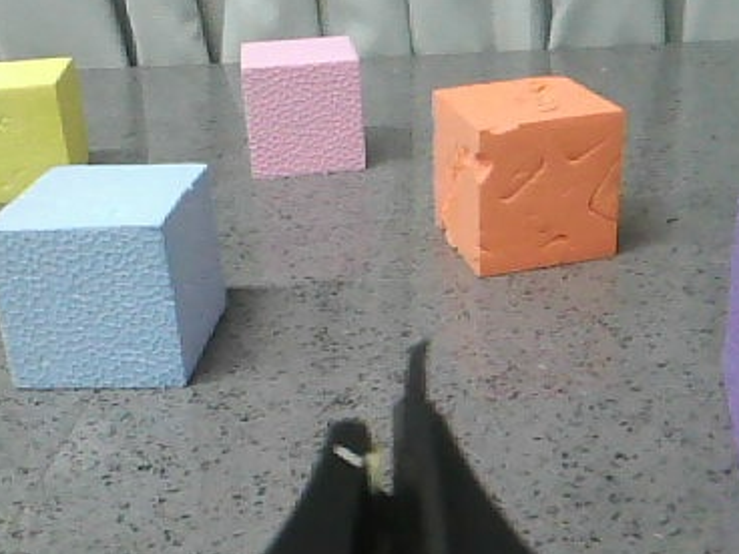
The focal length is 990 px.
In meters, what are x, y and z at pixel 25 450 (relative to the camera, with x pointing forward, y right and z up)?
(0.304, -0.104, -0.052)

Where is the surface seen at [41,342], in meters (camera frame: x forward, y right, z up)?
(0.328, -0.108, -0.021)

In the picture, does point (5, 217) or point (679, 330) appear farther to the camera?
point (679, 330)

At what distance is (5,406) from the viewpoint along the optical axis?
0.328m

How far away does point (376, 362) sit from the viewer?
1.107 ft

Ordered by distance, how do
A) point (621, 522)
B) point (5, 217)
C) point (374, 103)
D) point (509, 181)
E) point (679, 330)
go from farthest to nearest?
point (374, 103) > point (509, 181) > point (679, 330) > point (5, 217) > point (621, 522)

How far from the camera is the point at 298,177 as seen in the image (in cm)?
51.2

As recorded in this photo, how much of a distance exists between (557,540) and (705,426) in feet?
0.226

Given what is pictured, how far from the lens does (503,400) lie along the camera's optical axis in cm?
31.1

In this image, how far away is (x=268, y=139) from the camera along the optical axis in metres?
0.505

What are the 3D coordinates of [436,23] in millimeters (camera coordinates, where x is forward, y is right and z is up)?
(739, 51, 192)

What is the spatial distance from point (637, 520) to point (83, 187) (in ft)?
0.687

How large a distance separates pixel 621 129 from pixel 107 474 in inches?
8.83

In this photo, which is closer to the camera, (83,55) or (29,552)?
(29,552)

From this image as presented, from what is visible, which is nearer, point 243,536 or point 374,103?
point 243,536

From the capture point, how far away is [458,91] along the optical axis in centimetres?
41.0

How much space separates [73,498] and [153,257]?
0.249 ft

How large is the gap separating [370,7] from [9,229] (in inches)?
18.80

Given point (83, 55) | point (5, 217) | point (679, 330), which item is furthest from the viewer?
point (83, 55)

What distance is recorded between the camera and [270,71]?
49.0 cm

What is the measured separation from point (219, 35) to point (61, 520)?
55.4 cm

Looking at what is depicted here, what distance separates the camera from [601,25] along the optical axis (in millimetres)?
730

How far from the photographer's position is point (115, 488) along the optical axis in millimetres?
283
